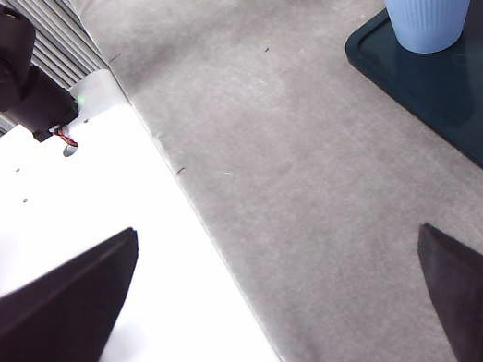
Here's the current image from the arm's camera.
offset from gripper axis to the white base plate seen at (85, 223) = left: 18.1 centimetres and down: 14.5 centimetres
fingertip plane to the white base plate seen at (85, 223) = 23.5 centimetres
